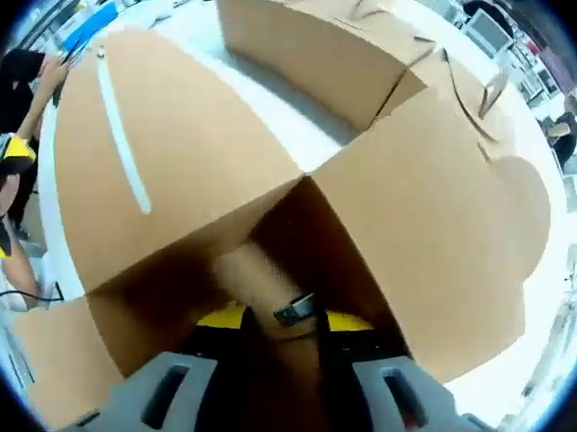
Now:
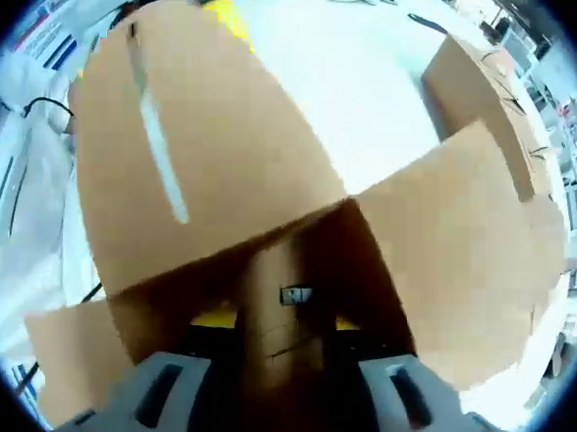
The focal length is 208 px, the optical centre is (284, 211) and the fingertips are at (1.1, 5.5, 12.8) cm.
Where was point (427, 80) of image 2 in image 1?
[233, 48]
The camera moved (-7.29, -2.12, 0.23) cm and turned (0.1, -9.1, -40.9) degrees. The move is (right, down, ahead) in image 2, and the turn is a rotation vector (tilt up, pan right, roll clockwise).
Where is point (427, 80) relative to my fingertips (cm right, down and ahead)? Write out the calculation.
In image 1: (233, 48)
Lens distortion: too large to triangulate
Depth ≈ 16.4 cm
Right of the camera ≈ 16.8 cm
Down from the camera ≈ -15.5 cm
Offset = (right, down, depth) − fingertips = (16.8, -15.5, 16.4) − (1.1, 5.5, 12.8) = (15.7, -21.0, 3.6) cm
Between the fingers? no
